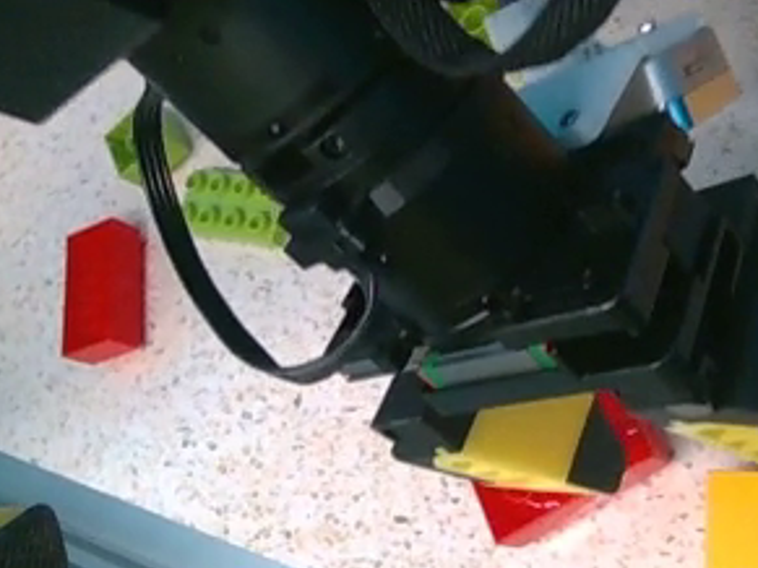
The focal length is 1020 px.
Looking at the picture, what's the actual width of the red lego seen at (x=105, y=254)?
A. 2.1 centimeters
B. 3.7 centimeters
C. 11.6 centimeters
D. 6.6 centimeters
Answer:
B
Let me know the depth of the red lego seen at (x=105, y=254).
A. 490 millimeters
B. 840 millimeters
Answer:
A
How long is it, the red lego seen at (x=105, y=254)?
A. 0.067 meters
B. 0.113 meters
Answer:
A
